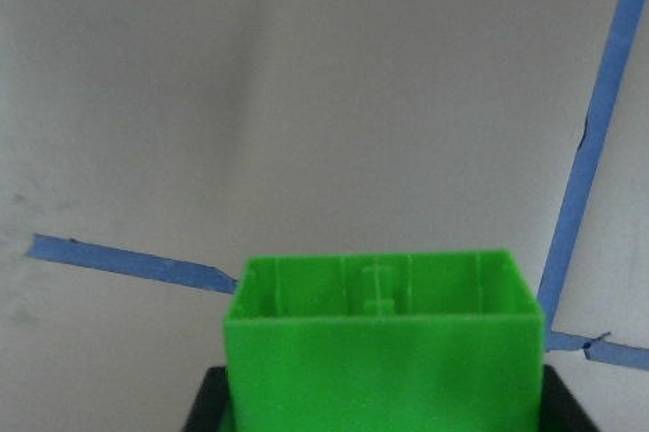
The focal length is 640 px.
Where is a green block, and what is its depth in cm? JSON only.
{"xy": [375, 364], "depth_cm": 12.8}
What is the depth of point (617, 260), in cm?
26.8
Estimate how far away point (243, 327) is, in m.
0.128
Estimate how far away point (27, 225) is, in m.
0.253
